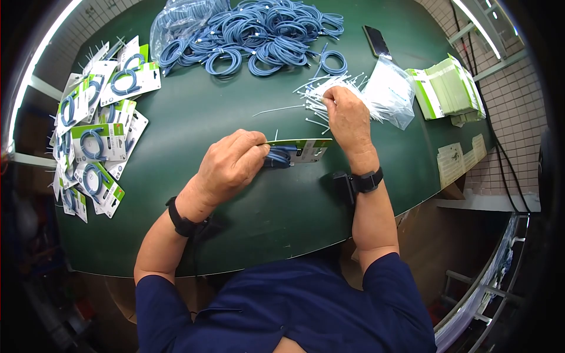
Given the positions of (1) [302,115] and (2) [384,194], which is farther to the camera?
(1) [302,115]

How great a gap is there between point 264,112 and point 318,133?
0.126 m

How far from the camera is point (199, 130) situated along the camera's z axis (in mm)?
366

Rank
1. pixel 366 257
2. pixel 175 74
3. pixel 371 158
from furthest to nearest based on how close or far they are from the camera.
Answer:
pixel 175 74 → pixel 366 257 → pixel 371 158

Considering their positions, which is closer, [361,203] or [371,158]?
[371,158]

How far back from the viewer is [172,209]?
26.4 cm

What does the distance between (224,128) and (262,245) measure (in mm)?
261

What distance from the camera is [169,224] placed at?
25.5 centimetres

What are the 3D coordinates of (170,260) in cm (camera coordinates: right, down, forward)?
(-20.7, 16.8, 27.7)

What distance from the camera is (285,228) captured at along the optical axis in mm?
361

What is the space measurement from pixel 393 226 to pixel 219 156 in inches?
13.54

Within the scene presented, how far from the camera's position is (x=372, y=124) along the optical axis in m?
0.395

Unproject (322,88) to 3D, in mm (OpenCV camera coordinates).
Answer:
(107, -201, 385)

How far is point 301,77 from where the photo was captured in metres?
0.405

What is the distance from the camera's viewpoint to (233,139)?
236 mm

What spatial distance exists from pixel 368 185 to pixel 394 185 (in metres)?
0.158

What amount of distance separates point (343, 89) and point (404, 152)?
0.863 feet

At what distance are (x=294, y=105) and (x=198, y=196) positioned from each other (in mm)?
277

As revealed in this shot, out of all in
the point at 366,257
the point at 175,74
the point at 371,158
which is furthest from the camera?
the point at 175,74

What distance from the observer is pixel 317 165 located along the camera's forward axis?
394 millimetres

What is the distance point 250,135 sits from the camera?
23.3 cm

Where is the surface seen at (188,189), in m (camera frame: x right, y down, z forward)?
(-0.139, 0.024, 0.261)
